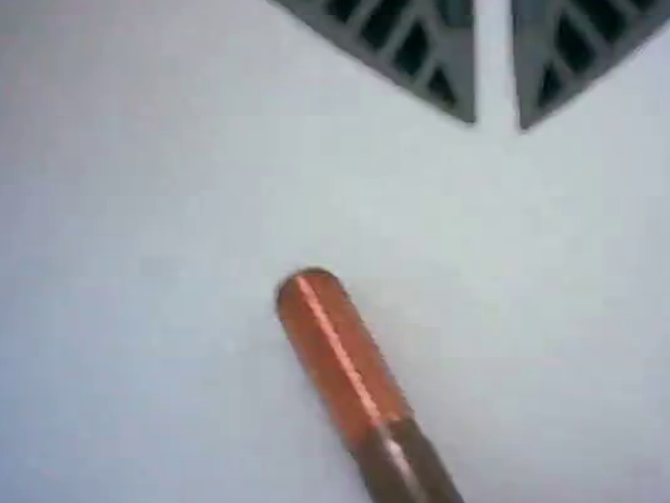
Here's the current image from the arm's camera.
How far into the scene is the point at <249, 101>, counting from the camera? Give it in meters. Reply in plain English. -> From where the picture was taken, the point at <249, 101> is about 0.172 meters away.
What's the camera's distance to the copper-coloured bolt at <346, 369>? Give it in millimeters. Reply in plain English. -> Measured from the camera, the copper-coloured bolt at <346, 369> is 168 millimeters away.
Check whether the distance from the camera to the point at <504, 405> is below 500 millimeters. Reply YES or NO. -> YES.
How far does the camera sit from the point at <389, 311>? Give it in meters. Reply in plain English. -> The point at <389, 311> sits 0.201 meters from the camera.
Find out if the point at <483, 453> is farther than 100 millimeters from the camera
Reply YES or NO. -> YES.
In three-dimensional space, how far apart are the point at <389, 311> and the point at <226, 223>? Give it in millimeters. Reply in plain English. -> Between the point at <389, 311> and the point at <226, 223>, the distance is 64 millimeters.
